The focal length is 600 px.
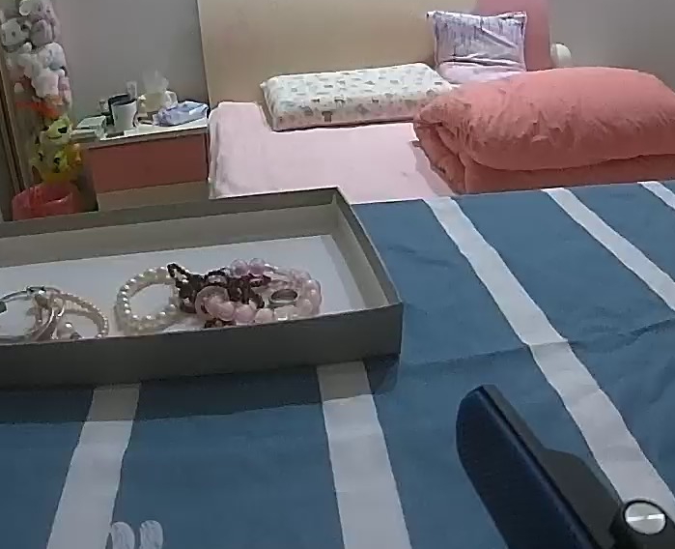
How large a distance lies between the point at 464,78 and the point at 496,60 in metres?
0.236

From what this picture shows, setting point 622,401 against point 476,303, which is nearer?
point 622,401

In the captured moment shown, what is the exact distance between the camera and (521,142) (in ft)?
4.055

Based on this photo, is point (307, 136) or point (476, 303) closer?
point (476, 303)

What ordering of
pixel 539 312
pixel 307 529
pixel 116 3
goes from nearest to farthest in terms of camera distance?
pixel 307 529
pixel 539 312
pixel 116 3

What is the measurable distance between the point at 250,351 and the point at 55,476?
12.7 centimetres

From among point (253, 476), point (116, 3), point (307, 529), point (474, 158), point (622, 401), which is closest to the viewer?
point (307, 529)

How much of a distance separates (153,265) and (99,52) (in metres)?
2.009

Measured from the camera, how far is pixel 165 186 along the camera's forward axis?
2.052 metres

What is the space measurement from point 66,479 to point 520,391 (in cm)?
24.1

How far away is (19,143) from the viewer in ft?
7.170

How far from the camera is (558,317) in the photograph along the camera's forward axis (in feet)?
1.244

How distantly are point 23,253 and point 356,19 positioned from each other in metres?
1.988

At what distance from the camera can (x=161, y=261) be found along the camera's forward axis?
1.535ft

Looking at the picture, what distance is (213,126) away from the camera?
199.9 centimetres

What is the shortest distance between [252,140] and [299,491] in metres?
1.662

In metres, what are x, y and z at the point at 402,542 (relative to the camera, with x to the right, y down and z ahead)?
(0.031, 0.112, 0.231)

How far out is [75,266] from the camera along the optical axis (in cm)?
45.8

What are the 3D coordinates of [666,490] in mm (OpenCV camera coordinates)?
(162, 103, 240)

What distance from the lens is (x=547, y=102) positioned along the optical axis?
4.212ft

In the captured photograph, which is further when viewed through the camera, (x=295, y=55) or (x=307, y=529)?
(x=295, y=55)

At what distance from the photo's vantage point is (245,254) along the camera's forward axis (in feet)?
1.548

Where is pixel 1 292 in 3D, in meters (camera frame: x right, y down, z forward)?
(-0.266, 0.018, 0.420)
